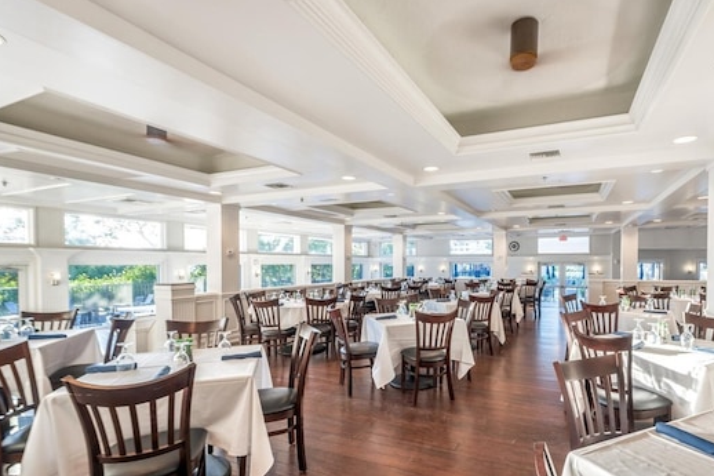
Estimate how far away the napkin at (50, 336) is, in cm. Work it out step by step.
Edges: (27, 337), (66, 334)
True size ≈ 37.7 cm
Apparent size = √((66 - 27)² + (337 - 334)²) = 39 px
Focal length ≈ 360 px
Distance from the camera = focal length · true size / apparent size = 360 · 37.7 / 39 = 348.0 cm
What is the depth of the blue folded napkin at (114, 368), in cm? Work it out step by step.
Edges: (85, 369), (137, 365)
True size ≈ 34.6 cm
Apparent size = √((137 - 85)² + (369 - 365)²) = 52 px
Distance from the camera = focal length · true size / apparent size = 360 · 34.6 / 52 = 239.5 cm
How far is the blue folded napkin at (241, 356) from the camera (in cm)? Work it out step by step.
Edges: (220, 357), (262, 354)
True size ≈ 30.9 cm
Apparent size = √((262 - 220)² + (357 - 354)²) = 42 px
Distance from the camera = focal length · true size / apparent size = 360 · 30.9 / 42 = 264.9 cm
